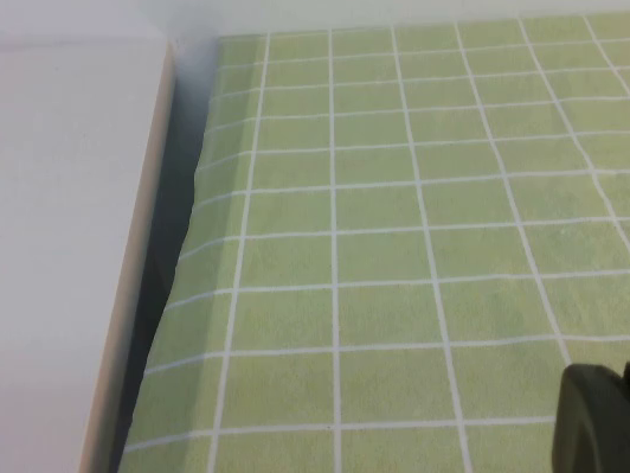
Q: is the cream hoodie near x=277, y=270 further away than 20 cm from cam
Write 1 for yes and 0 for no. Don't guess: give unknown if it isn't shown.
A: unknown
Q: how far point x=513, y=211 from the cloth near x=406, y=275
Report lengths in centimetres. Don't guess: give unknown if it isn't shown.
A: Best guess: 7.9 cm.
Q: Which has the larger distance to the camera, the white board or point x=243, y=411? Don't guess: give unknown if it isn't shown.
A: The farther one is the white board.
